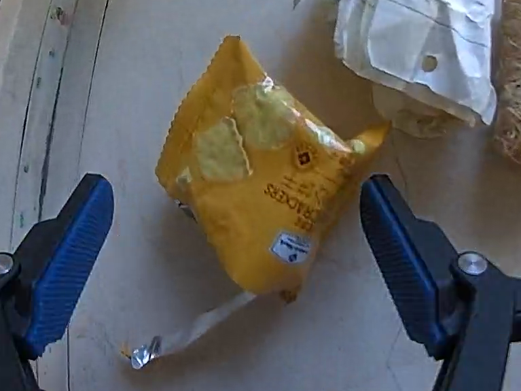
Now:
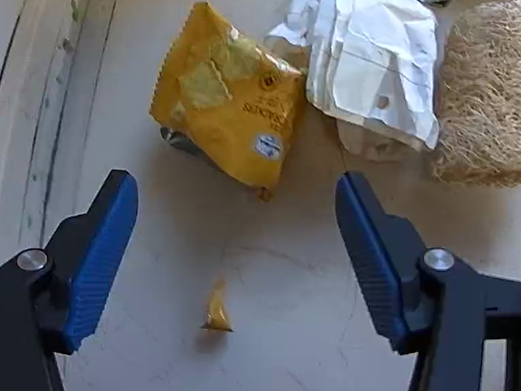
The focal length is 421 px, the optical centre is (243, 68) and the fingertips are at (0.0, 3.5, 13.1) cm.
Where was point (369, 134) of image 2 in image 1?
[412, 103]
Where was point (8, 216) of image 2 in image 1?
out of view
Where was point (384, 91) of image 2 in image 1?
[431, 49]
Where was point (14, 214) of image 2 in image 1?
[3, 211]
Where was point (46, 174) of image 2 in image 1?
[40, 164]
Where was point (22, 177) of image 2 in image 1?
[11, 168]
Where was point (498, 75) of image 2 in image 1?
out of view
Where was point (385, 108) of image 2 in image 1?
[433, 70]
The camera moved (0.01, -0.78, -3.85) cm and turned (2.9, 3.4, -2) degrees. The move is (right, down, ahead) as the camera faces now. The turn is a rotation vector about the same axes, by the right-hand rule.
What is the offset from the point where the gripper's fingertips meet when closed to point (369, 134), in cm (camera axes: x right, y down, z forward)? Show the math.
In image 1: (412, 103)
Lens distortion: too large to triangulate
Estimated depth ≈ 19.5 cm
Right of the camera ≈ 6.1 cm
Down from the camera ≈ 3.2 cm
From the fingertips = (right, down, depth) − fingertips = (6.1, 3.2, 19.5) − (0.0, 3.5, 13.1) = (6.1, -0.3, 6.4) cm
Is that point where the fingertips would close? no
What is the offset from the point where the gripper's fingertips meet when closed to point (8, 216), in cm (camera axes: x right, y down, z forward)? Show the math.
In image 1: out of view, so can't triangulate
Estimated depth ≈ 18.3 cm
Right of the camera ≈ -12.1 cm
Down from the camera ≈ 7.7 cm
From the fingertips = (right, down, depth) − fingertips = (-12.1, 7.7, 18.3) − (0.0, 3.5, 13.1) = (-12.1, 4.2, 5.2) cm
Is that point where the fingertips would close? no
